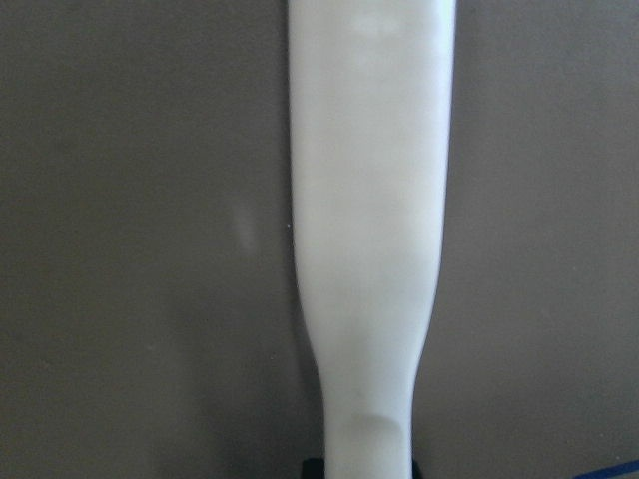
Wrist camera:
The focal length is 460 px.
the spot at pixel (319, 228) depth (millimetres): 158
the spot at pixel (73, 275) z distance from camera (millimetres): 189
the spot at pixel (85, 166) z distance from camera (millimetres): 174
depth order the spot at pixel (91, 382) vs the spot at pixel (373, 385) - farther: spot at pixel (91, 382)
